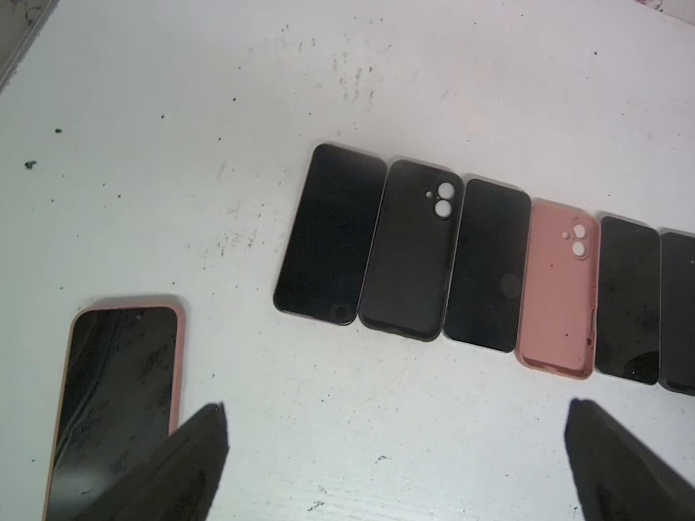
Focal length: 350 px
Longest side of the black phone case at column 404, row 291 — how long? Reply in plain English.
It's about 0.150 m long.
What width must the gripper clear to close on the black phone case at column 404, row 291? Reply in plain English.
Around 0.073 m, I'd say.
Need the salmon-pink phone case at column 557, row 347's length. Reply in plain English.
Somewhere around 0.154 m.
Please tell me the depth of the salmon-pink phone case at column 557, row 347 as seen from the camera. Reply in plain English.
About 0.328 m from the camera.
